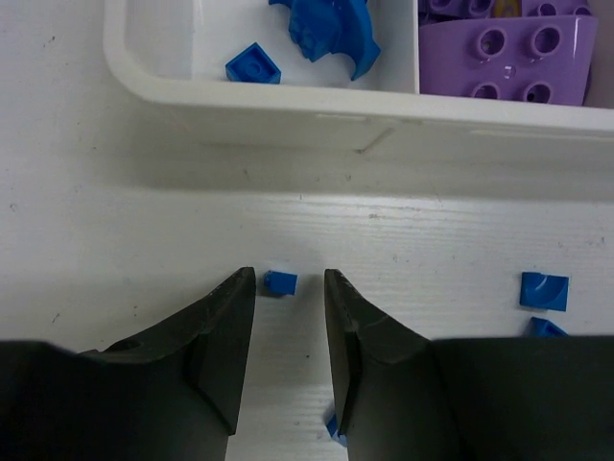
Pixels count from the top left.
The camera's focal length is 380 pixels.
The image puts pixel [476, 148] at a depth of 0.141 m.
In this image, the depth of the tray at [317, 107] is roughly 0.097 m.
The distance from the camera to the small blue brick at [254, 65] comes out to 0.146 m.
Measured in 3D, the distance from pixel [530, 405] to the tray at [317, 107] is 0.083 m.
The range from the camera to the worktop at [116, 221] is 0.147 m.
